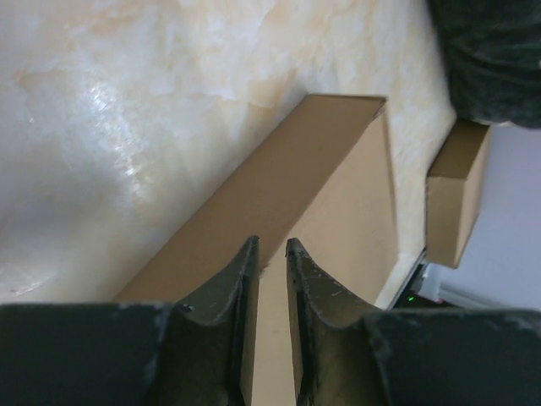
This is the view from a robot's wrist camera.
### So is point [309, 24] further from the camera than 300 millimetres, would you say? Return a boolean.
False

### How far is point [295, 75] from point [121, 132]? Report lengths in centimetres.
The distance is about 13.3 centimetres.

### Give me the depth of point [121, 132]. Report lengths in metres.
Approximately 0.150 metres.

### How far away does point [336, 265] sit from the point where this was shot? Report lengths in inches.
That's 8.8 inches.

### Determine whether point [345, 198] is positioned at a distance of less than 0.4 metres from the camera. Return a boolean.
True

